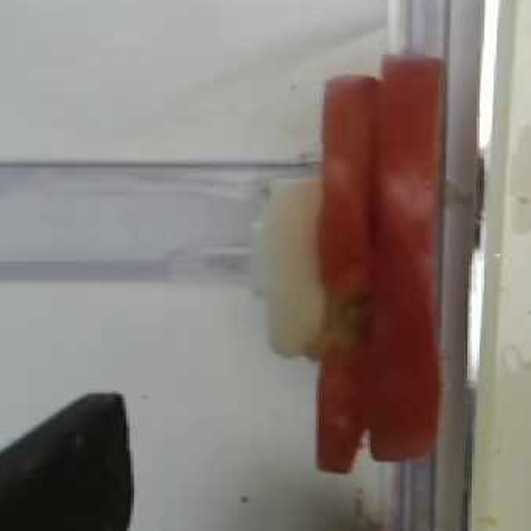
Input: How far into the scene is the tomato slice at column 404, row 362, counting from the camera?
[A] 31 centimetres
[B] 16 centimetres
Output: B
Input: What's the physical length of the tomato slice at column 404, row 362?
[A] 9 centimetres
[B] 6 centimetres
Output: A
